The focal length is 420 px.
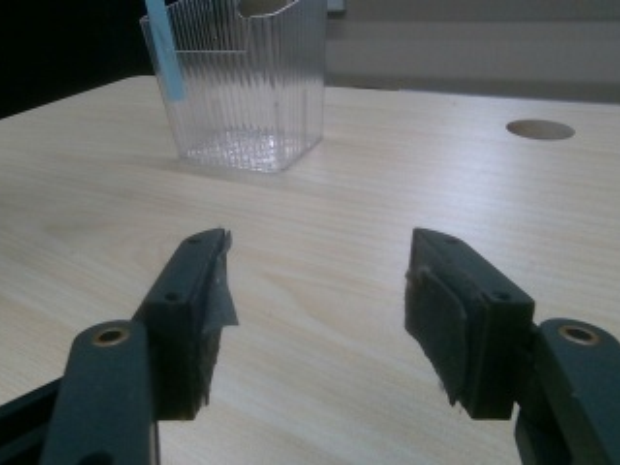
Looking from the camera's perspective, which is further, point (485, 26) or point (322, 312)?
point (485, 26)

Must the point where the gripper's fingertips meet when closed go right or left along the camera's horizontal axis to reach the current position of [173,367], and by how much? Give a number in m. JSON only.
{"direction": "left", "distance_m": 0.024}

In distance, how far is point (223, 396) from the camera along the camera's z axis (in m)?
0.15

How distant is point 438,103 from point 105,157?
312mm

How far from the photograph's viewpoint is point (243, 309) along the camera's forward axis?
7.53 inches

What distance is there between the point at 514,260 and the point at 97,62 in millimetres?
1011

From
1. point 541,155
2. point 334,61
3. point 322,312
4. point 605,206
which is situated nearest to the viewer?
point 322,312

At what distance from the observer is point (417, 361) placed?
164 millimetres

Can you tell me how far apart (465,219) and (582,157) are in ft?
0.38

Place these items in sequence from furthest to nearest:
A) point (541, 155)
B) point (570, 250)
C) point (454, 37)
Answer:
point (454, 37) > point (541, 155) > point (570, 250)

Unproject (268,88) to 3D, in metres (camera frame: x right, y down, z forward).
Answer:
(-0.027, -0.092, 0.267)

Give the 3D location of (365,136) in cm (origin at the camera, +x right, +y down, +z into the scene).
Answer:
(4.5, -8.0, 35.4)

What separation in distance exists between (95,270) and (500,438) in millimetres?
200

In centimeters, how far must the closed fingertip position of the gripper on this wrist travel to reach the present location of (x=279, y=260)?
10.9

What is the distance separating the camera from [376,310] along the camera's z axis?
18.7 cm

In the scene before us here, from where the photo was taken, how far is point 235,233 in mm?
243

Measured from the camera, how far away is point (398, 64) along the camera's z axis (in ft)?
4.94

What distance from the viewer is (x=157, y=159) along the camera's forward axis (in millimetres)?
339

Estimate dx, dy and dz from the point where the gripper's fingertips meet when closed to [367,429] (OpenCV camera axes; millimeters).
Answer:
(18, 58, 30)

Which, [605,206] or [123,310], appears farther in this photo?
[605,206]

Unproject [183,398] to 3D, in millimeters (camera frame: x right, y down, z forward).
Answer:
(-22, 29, 72)

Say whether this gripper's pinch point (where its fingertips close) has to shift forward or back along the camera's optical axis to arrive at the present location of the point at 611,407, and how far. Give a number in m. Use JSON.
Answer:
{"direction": "back", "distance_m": 0.059}

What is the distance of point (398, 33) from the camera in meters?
1.45

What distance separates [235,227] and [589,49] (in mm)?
1399

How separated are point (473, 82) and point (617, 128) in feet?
3.97

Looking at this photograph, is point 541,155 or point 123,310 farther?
point 541,155

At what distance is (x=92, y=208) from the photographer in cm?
27.6
